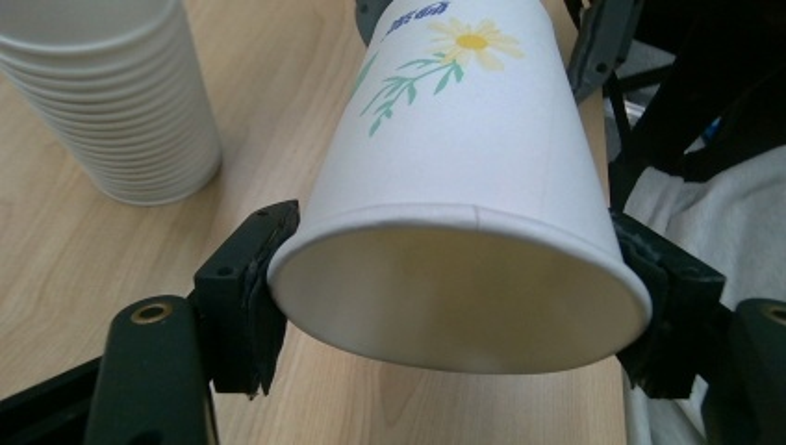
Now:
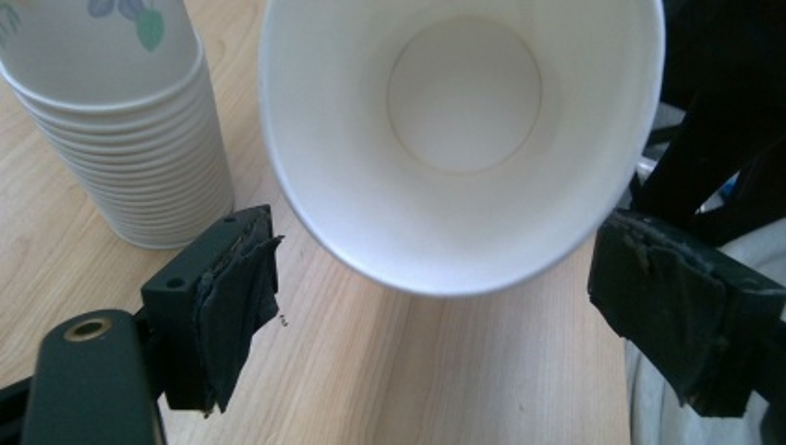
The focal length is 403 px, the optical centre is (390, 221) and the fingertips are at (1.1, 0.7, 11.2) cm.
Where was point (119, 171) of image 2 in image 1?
[99, 121]
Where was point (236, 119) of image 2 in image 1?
[216, 68]
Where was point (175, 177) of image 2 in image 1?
[158, 126]
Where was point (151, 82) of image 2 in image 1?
[123, 19]
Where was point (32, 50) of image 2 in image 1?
out of view
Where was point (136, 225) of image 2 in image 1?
[121, 180]
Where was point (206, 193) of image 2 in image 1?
[191, 145]
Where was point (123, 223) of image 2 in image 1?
[107, 179]
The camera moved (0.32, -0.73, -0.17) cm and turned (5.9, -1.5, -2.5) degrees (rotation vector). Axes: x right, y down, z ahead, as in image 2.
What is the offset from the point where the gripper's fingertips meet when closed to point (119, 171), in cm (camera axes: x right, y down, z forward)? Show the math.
Match in image 1: (99, 121)
Lens distortion: small
With the camera's turn undone = (99, 121) rotated by (-5.9, 1.5, 2.5) degrees = (124, 154)
Shift in y = 154 - 171 = -17 px
Pixels from centre = 154 - 221 = -67 px
Depth = (focal length · move down - pixels from centre · move ahead) / shift = (403 · (-0.73) - (-67) · (-0.17)) / (-17) = (-294.19 - 11.39) / (-17) = -305.58 / (-17) = 18.0 cm
Right of the camera ≈ -12.3 cm
Down from the camera ≈ -2.3 cm
Offset = (right, down, depth) - fingertips = (-12.3, -2.3, 18.0) - (1.1, 0.7, 11.2) = (-13.4, -3.0, 6.8) cm
Between the fingers? no
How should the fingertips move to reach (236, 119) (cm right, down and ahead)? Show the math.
Match in image 1: (216, 68)
Lens distortion: small
With the camera's turn undone = (216, 68) rotated by (-5.9, 1.5, 2.5) degrees = (240, 108)
Shift in y = 108 - 119 = -11 px
Pixels from centre = 108 - 221 = -113 px
Depth = (focal length · move down - pixels from centre · move ahead) / shift = (403 · (-0.73) - (-113) · (-0.17)) / (-11) = (-294.19 - 19.21) / (-11) = -313.4 / (-11) = 28.5 cm
Right of the camera = (x - centre x) · depth / focal length = (236 - 390) · 28.5 / 403 = -10.9 cm
Down from the camera = (y - centre y) · depth / focal length = (119 - 221) · 28.5 / 403 = -7.2 cm
Offset = (right, down, depth) - fingertips = (-10.9, -7.2, 28.5) - (1.1, 0.7, 11.2) = (-12.0, -7.9, 17.3) cm
Between the fingers? no
